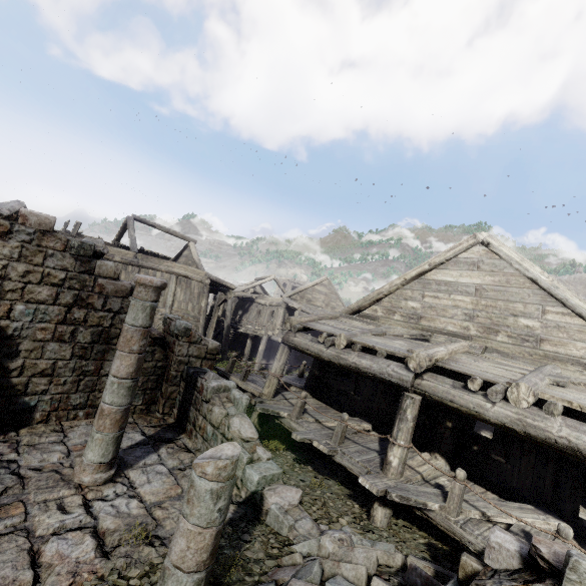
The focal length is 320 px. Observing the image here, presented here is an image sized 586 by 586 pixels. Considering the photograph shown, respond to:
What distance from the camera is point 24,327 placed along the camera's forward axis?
694 cm

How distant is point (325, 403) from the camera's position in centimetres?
1106

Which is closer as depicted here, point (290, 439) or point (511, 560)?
point (511, 560)

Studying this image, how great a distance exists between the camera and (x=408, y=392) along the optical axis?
22.9 feet

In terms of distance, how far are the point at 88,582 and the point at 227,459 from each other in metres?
2.66

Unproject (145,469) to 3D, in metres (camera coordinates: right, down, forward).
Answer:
(-3.15, 3.78, 6.76)

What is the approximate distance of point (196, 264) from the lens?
23.3 m

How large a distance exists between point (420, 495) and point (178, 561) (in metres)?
4.68

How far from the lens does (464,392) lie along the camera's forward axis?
250 inches

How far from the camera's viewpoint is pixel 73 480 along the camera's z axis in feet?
19.3

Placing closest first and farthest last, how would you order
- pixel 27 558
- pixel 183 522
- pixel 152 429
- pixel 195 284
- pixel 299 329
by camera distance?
pixel 183 522 < pixel 27 558 < pixel 152 429 < pixel 299 329 < pixel 195 284

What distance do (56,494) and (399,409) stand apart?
6647 millimetres

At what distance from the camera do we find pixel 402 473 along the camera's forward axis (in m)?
6.72

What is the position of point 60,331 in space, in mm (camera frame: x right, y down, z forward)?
(-5428, 906, 7395)

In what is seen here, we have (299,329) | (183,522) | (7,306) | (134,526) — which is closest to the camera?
(183,522)

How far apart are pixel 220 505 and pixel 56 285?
21.1ft

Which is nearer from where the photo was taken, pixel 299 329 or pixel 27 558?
pixel 27 558

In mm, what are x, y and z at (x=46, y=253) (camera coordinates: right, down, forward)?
(-5486, -853, 7066)

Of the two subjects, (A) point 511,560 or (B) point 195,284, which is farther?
(B) point 195,284

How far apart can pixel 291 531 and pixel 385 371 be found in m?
3.71

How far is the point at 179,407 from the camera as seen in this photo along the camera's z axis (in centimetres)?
917

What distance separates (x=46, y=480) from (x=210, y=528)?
4241 millimetres

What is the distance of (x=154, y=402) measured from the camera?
929 centimetres
